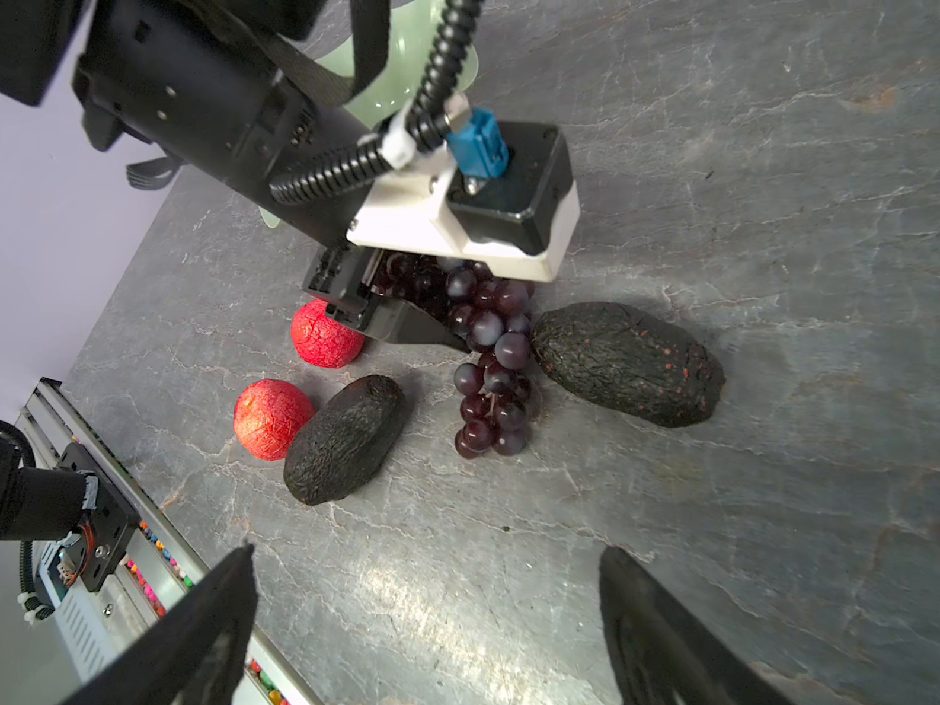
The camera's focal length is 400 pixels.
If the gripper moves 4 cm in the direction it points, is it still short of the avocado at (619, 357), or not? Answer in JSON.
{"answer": true}
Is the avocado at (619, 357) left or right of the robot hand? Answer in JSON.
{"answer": "right"}
